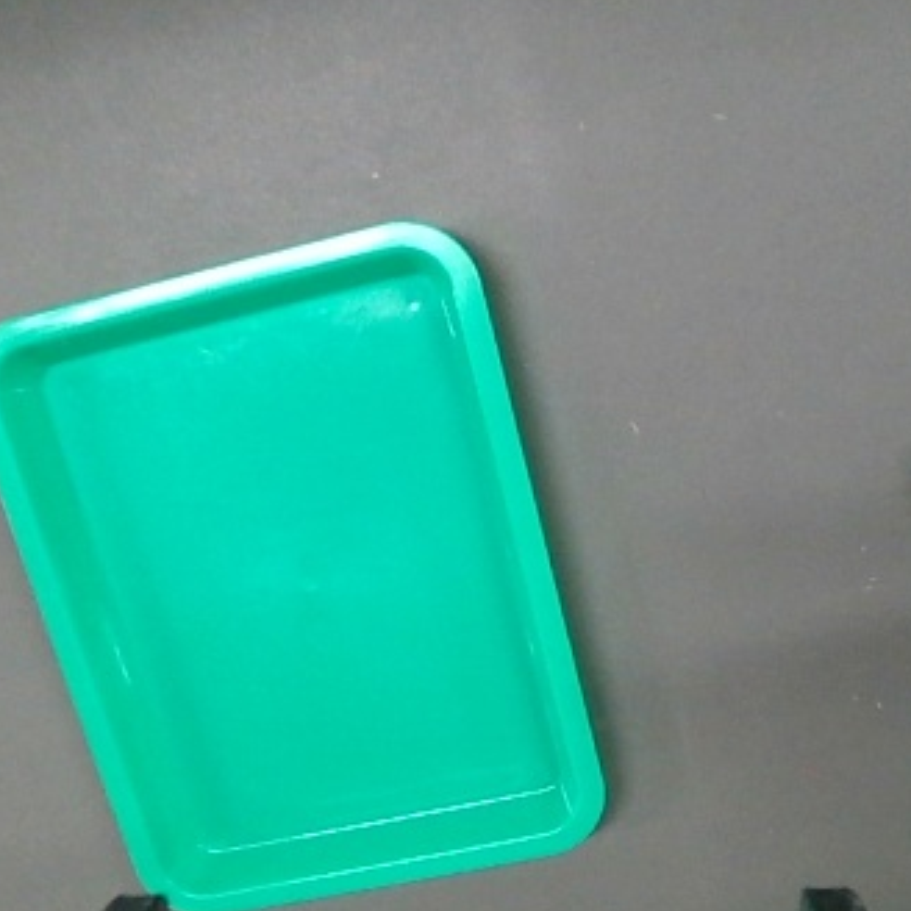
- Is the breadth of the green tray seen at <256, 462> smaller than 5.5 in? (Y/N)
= N
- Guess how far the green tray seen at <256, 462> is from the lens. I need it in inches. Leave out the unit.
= 21.9
